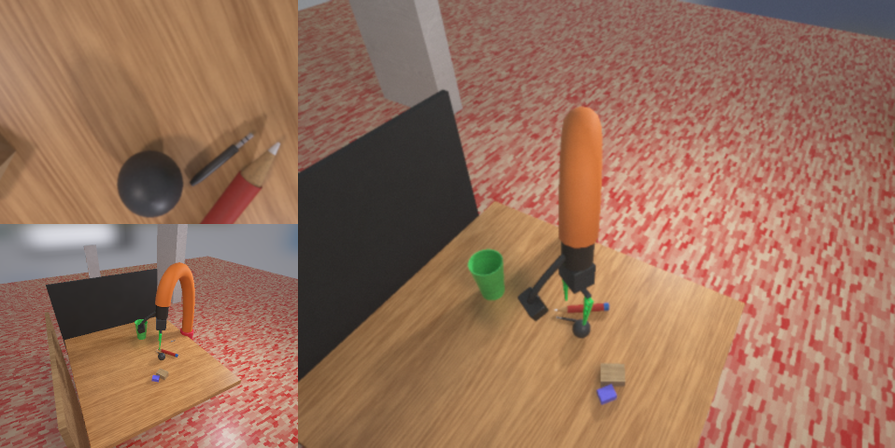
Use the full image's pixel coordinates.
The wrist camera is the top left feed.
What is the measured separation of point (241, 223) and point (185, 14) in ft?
0.515

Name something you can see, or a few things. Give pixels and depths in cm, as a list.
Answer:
- ball (149,184): 16.9 cm
- plug (218,160): 20.2 cm
- marker (220,218): 20.2 cm

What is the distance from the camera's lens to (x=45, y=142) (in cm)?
20.6

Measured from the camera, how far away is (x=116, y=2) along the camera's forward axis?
0.179m

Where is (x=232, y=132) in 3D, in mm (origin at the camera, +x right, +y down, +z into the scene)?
(56, 14, 202)

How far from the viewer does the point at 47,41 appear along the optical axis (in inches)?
7.32

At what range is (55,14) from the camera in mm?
181

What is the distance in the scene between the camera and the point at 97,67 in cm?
19.0

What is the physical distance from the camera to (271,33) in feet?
0.602

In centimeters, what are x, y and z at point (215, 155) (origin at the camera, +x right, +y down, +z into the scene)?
(4.6, 3.0, 20.7)

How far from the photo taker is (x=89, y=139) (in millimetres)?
205

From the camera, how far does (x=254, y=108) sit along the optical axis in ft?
0.646

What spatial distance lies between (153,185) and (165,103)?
0.183ft
